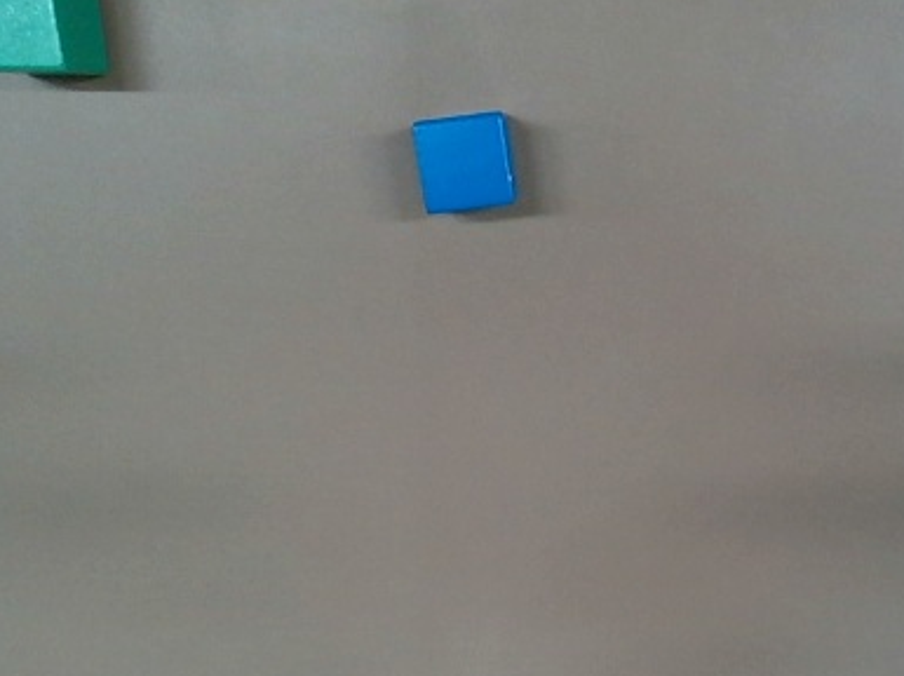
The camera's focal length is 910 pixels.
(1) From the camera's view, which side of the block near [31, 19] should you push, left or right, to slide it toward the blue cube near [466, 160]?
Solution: left
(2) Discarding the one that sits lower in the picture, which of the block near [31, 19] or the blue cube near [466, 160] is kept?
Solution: the block
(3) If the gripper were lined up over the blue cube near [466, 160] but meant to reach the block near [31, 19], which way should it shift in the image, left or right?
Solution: left
